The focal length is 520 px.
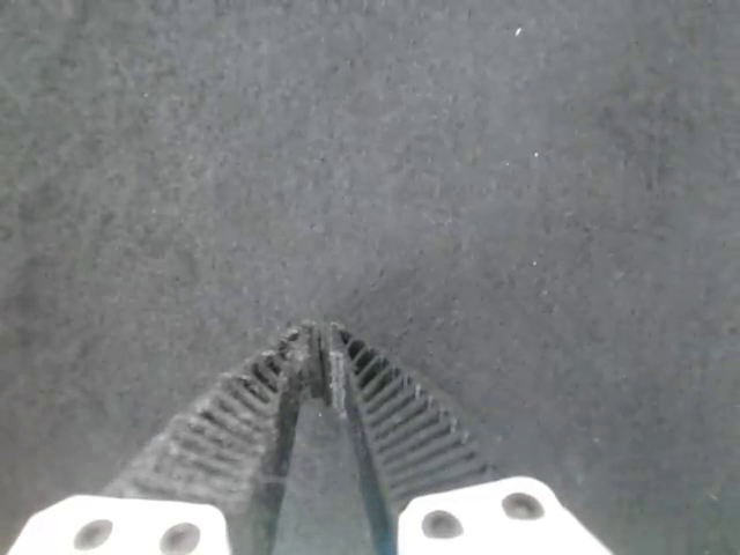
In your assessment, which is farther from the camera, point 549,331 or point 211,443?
point 549,331

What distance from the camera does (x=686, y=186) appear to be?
5.38 inches

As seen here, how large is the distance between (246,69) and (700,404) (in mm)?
145

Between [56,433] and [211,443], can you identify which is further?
[56,433]

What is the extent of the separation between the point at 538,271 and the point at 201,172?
88 mm

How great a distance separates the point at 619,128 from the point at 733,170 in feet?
0.109

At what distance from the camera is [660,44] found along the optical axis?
13.4 cm

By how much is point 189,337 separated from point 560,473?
0.102 m

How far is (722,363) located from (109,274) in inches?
6.26

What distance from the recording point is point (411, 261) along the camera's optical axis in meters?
0.133

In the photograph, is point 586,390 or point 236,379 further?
point 586,390

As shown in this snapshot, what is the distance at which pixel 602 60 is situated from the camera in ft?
0.438

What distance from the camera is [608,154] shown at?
0.443 feet

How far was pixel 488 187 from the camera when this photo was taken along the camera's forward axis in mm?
133

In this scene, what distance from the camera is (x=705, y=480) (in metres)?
0.141

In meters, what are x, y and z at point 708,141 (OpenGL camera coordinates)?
(0.089, 0.033, -0.137)

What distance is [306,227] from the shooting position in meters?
0.130

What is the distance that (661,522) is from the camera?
141mm

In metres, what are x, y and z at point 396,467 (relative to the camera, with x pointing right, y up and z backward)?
(0.005, -0.032, -0.084)

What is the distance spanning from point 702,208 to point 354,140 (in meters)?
0.092

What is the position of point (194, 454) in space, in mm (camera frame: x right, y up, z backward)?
(-27, -30, -86)
